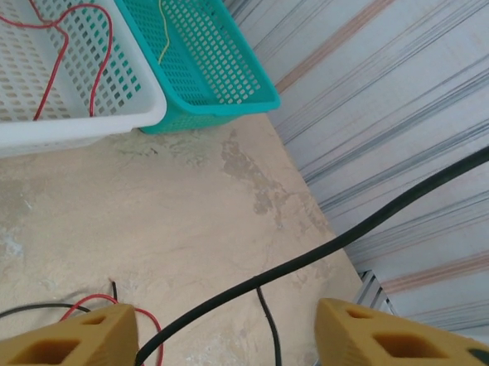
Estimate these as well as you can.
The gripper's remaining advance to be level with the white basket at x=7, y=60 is 12.1 in.
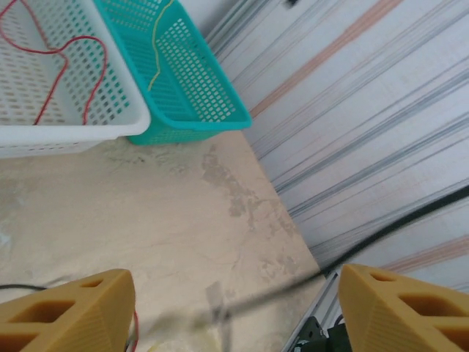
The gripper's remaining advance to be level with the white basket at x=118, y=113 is 11.6 in.
